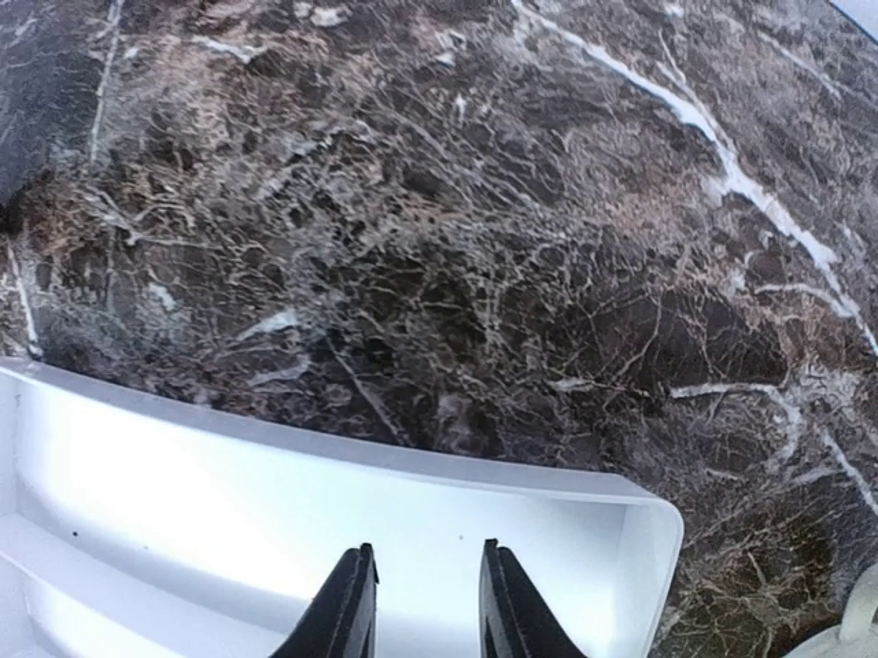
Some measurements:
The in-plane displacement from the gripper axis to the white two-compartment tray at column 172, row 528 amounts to 9.5 cm to the left and 4.2 cm down.
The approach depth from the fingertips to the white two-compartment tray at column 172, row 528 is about 3.8 cm.
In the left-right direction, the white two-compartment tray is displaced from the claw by 9.5 cm to the left.
